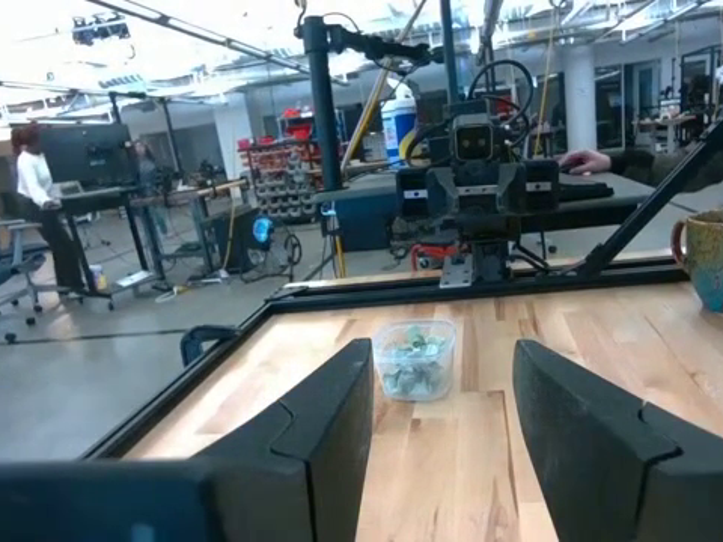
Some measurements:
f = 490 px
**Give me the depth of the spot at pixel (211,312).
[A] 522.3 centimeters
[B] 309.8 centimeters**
[B]

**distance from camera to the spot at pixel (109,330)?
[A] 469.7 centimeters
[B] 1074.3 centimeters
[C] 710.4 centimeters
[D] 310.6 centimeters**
[D]

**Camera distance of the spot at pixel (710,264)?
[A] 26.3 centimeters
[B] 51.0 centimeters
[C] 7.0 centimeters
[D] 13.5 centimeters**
[B]

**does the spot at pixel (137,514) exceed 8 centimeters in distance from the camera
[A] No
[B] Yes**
[A]

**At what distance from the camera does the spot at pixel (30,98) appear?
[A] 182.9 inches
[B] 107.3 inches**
[A]

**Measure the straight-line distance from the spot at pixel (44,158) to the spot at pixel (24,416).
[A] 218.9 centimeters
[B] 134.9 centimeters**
[A]

